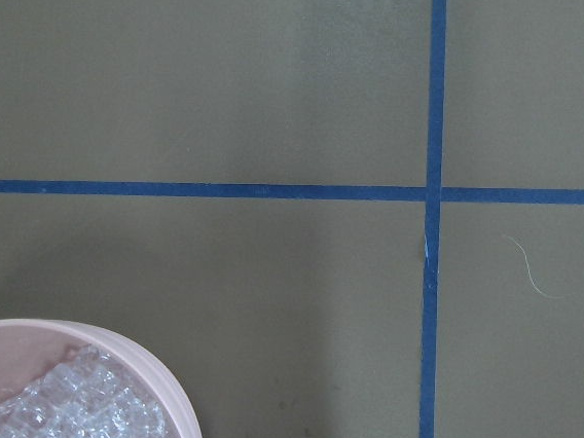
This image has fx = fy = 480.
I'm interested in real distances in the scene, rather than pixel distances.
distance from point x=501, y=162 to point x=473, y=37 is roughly 4 inches
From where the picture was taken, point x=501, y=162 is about 13 inches away.
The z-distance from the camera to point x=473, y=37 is 13 inches.
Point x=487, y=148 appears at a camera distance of 13 inches.
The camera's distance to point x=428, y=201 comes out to 13 inches.
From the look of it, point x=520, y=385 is 13 inches from the camera.
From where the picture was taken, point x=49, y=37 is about 15 inches away.
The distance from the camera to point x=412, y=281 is 13 inches.
